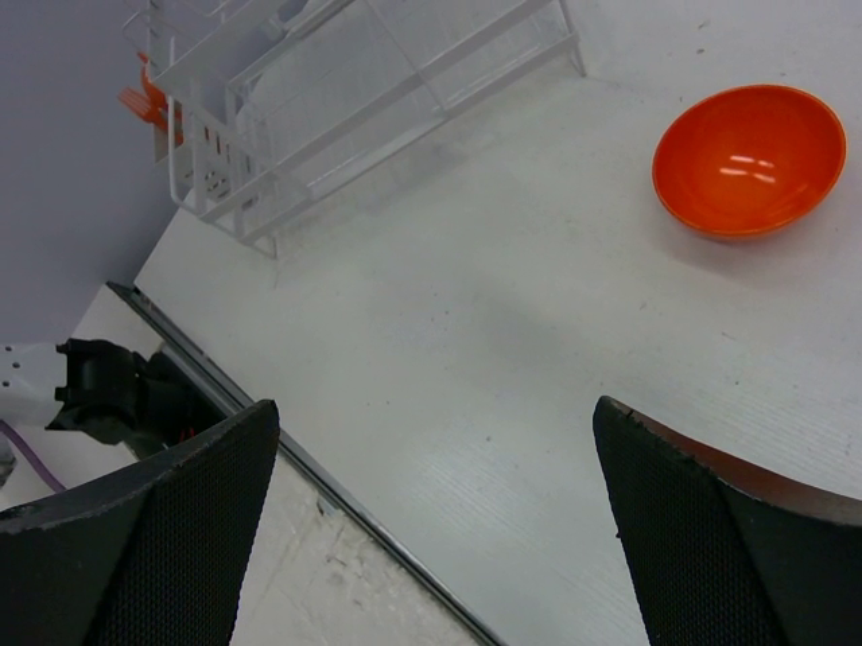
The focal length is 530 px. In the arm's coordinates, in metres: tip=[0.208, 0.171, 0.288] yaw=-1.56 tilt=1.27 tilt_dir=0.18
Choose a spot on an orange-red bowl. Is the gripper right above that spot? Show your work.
Orange-red bowl: at (752, 155)
Going straight down, the gripper lands at: (620, 473)
Offset right in the image ≈ 0.118 m
Offset up in the image ≈ 0.211 m
Image right, in the arm's axes = (cos(yaw), sin(yaw)) = (cos(-1.56), sin(-1.56)) = (0.011, -1.000)
Image up, in the arm's axes = (-sin(yaw), cos(yaw)) = (1.000, 0.011)
Move = offset right × image right + offset up × image up = 0.118 × (0.011, -1.000) + 0.211 × (1.000, 0.011) = (0.212, -0.116) m
Target = tip + move = (0.208, 0.171) + (0.212, -0.116) = (0.420, 0.055) m
Distance to move = √(0.212² + (-0.116)²) = 0.242 m
Lined up (within 0.02 m)? 0.242 ≥ 0.02, so no
